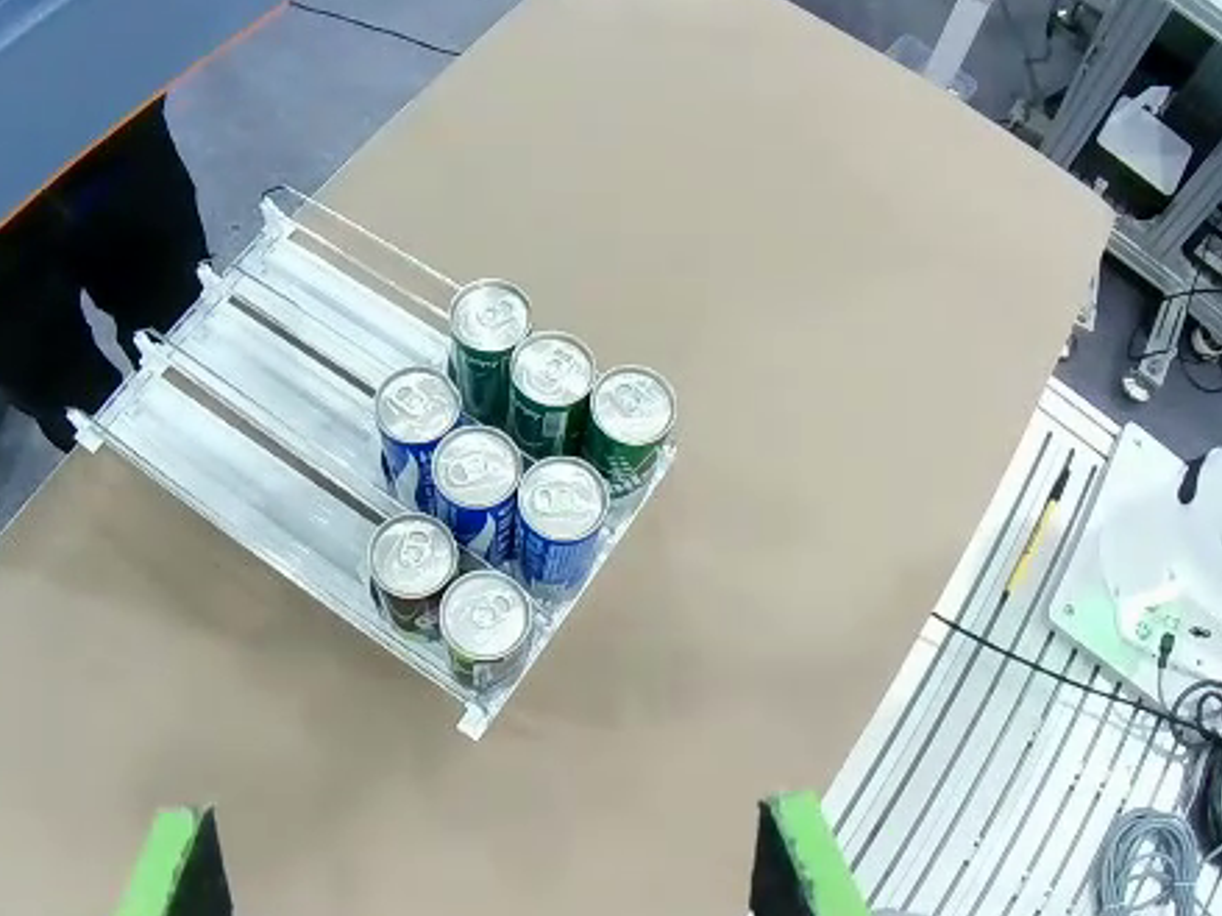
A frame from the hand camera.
Question: Moving the rack @ column 243, row 416 horizontally to reach the blue can @ column 563, row 499: right or left? Return JSON.
Answer: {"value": "right"}

Question: In this gripper camera view, is the blue can @ column 563, row 499 narrow enough to fit between fingers that open to 0.03 m? Return JSON.
Answer: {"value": false}

